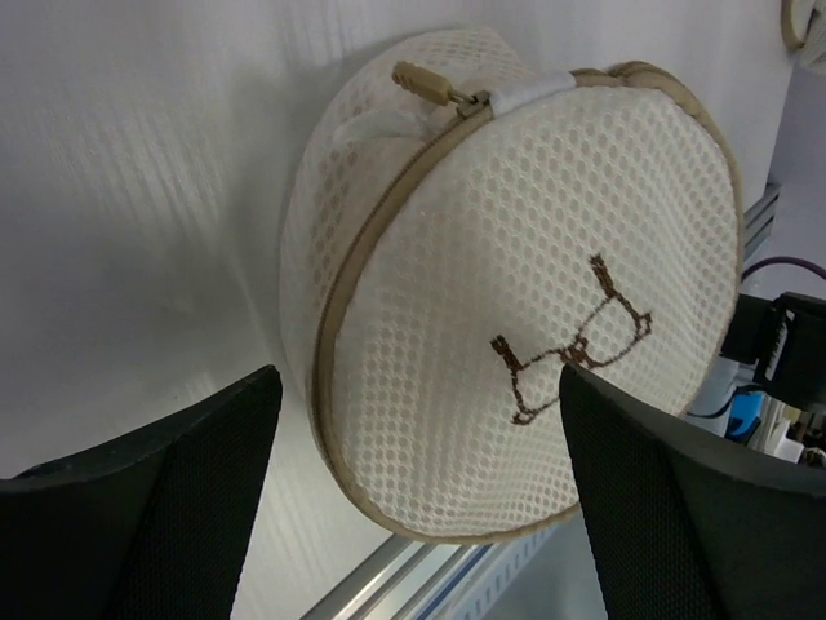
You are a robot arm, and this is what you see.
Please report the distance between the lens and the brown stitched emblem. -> Close to 0.165 m.
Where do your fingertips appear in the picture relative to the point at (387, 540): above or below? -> In the picture, the fingertips are above the point at (387, 540).
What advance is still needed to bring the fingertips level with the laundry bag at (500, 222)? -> Looks like 0.023 m.
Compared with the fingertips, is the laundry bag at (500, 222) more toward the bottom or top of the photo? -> The laundry bag at (500, 222) is nearer the top of the photo than the fingertips.
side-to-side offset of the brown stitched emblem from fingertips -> Estimate: 0.036 m to the right.
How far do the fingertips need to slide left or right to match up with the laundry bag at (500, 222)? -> About 0.023 m to the right, I think.
